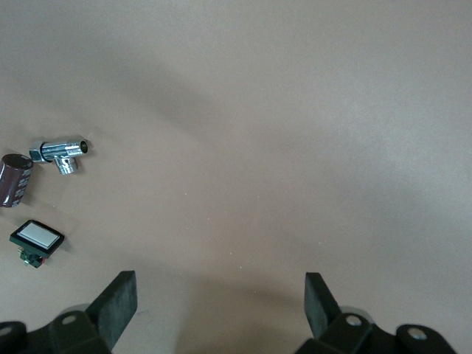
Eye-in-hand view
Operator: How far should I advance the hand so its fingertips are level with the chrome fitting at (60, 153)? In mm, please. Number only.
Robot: 160
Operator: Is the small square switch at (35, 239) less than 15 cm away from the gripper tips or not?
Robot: no
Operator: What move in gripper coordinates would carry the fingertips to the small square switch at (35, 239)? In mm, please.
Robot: 245 left, 29 down, 191 forward
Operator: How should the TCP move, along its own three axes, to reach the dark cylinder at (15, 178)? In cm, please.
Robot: 24.8 left, 4.9 up, 16.7 forward
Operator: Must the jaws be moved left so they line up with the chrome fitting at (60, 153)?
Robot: yes
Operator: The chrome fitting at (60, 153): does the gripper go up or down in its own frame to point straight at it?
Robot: up
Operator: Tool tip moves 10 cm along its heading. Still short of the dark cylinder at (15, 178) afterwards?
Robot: yes
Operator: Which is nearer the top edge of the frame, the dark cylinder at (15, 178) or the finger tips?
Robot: the dark cylinder at (15, 178)
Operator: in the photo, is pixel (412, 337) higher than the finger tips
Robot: no
